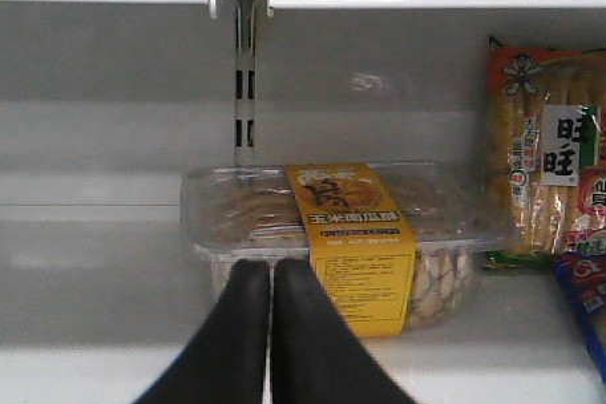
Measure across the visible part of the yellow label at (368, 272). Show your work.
True size ≈ 14.7 cm
Edges: (339, 164), (385, 335)
Size in the image = √((385 − 339)² + (335 − 164)²) = 177 px
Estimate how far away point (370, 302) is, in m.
0.463
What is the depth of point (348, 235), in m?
0.445
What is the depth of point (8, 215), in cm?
66.7
